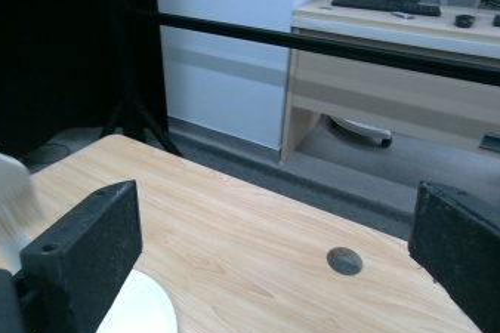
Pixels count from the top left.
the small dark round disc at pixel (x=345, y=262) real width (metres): 0.048
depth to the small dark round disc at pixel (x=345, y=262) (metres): 0.451
